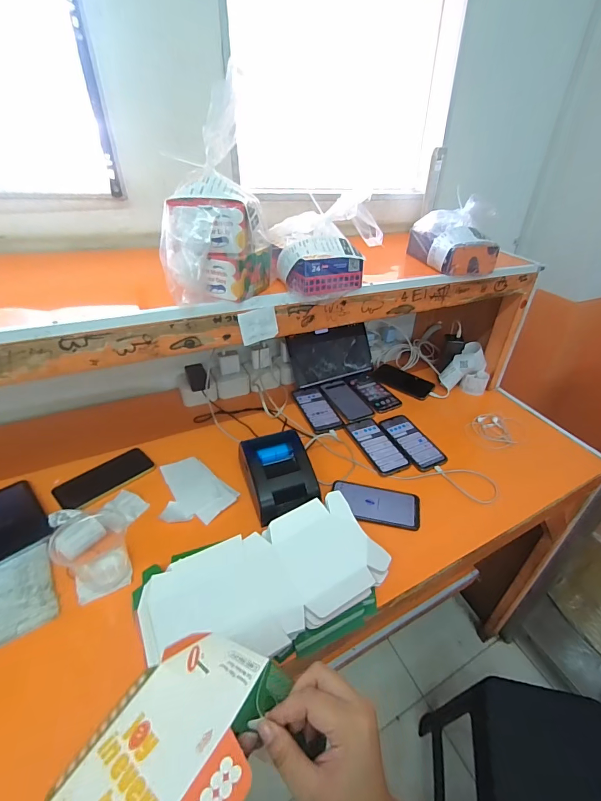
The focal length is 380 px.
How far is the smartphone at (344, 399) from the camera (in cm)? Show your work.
Edge pixels: (329, 384), (362, 420)
Actual size parallel to the image plane ≈ 12.6 cm
Size in pixels = sqrt((362 - 329)^2 + (420 - 384)^2) = 49 px
Depth = focal length * actual size / size in pixels = 380 * 12.6 / 49 = 97.7 cm
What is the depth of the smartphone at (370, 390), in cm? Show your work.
Edge pixels: (352, 376), (392, 410)
Actual size parallel to the image plane ≈ 14.0 cm
Size in pixels = sqrt((392 - 352)^2 + (410 - 376)^2) = 52 px
Depth = focal length * actual size / size in pixels = 380 * 14.0 / 52 = 102.3 cm
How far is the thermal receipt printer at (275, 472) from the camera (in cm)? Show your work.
Edge pixels: (262, 436), (288, 512)
Actual size parallel to the image plane ≈ 14.7 cm
Size in pixels = sqrt((288 - 262)^2 + (512 - 436)^2) = 80 px
Depth = focal length * actual size / size in pixels = 380 * 14.7 / 80 = 69.8 cm
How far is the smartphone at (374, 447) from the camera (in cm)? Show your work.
Edge pixels: (356, 422), (398, 472)
Actual size parallel to the image plane ≈ 14.5 cm
Size in pixels = sqrt((398 - 356)^2 + (472 - 422)^2) = 65 px
Depth = focal length * actual size / size in pixels = 380 * 14.5 / 65 = 84.8 cm
